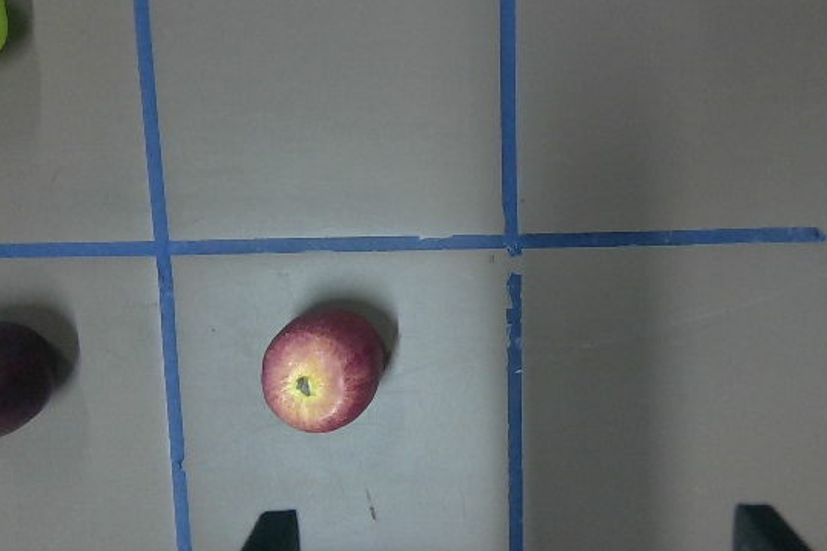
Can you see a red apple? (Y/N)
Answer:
Y
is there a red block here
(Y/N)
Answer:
N
